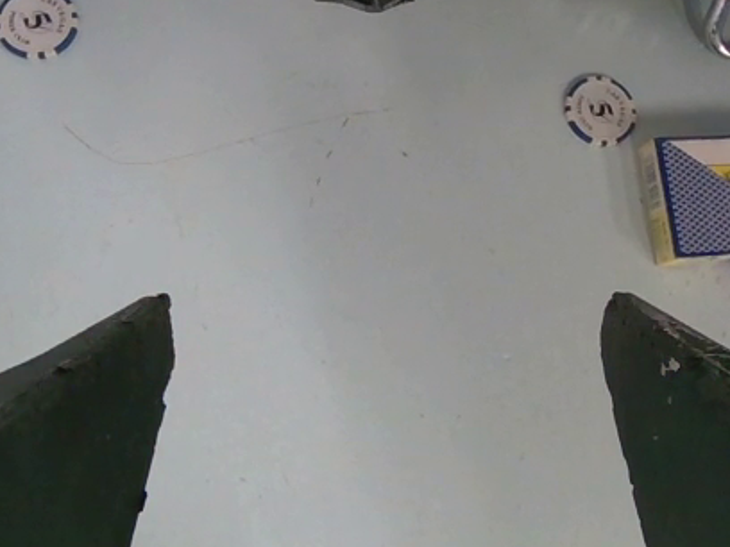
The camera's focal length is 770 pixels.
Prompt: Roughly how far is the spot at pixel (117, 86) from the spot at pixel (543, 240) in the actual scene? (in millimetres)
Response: 231

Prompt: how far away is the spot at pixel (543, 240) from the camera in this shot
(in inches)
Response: 15.6

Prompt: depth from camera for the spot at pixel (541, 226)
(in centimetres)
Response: 39.7

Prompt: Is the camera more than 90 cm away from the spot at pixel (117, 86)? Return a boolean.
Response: False

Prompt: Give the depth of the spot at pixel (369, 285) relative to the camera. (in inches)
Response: 15.1

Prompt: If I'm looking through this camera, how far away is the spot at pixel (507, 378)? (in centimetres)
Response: 38.2

